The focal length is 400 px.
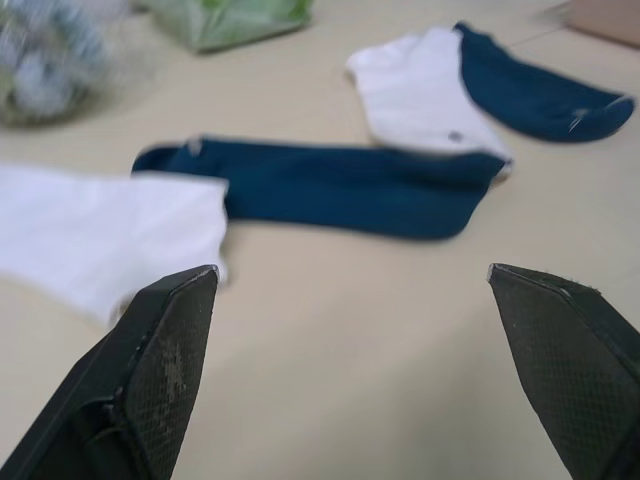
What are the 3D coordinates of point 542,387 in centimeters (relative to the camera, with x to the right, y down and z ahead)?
(4.5, 3.0, 7.9)

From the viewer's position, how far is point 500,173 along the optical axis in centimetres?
23.1

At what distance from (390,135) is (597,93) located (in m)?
0.155

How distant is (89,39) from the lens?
12.32 inches

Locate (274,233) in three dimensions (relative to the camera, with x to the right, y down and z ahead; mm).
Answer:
(-24, -3, 212)

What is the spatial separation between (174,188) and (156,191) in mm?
11

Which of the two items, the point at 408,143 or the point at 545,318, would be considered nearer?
the point at 545,318

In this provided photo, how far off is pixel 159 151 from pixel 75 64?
0.393 ft

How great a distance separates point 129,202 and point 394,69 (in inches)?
9.53

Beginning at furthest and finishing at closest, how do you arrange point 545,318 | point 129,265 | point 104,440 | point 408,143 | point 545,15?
point 545,15 > point 408,143 > point 129,265 > point 545,318 > point 104,440

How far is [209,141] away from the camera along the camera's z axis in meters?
0.261

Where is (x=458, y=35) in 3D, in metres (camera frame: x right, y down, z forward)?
(0.131, -0.192, 0.369)

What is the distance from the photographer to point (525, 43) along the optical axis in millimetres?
388

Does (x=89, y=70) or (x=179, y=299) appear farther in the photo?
(x=89, y=70)

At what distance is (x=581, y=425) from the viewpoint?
0.067 m

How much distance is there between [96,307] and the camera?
181 mm

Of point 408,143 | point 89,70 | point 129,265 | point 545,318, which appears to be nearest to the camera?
point 545,318

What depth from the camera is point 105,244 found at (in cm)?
21.2

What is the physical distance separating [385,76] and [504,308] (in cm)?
28.5

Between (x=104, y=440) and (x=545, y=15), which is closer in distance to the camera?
(x=104, y=440)

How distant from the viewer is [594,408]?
0.063 meters

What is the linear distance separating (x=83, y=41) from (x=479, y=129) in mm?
306

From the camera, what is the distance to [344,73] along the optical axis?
0.361m
